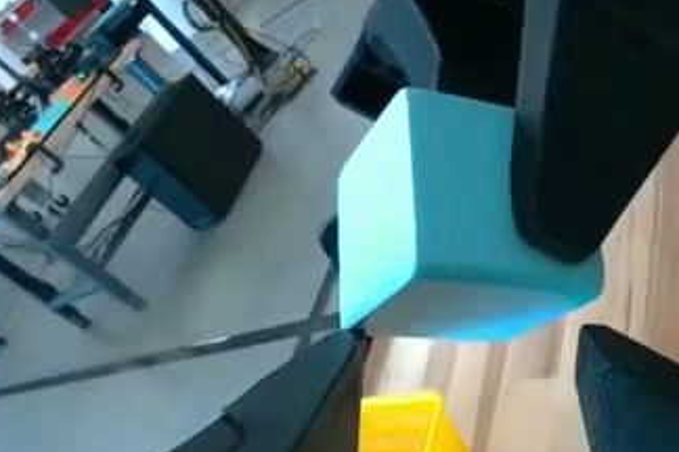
Prompt: Relative to the gripper's current aim, how far over and up or down is the teal cube @ (445, 277)?
[A] 1 centimeter to the left / 2 centimeters up [B] 1 centimeter to the left / 2 centimeters down
Response: [A]

